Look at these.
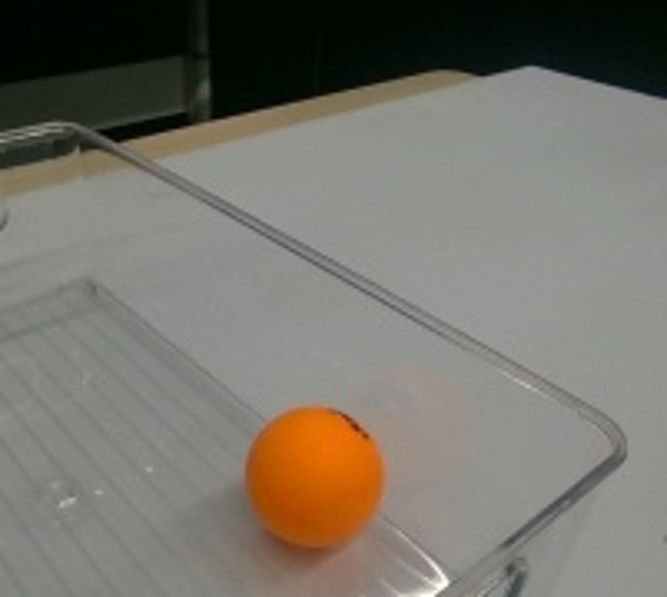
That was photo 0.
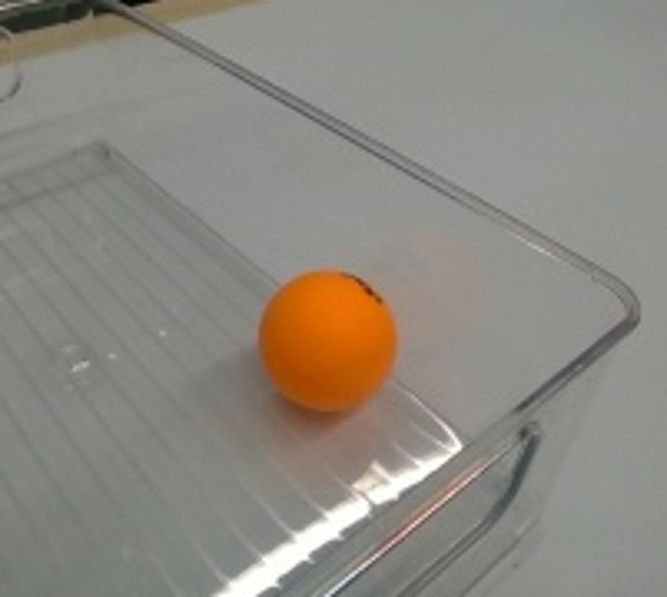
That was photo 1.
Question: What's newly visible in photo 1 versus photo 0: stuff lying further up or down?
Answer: down

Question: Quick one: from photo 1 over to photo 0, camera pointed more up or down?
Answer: up

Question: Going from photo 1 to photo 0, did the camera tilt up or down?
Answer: up

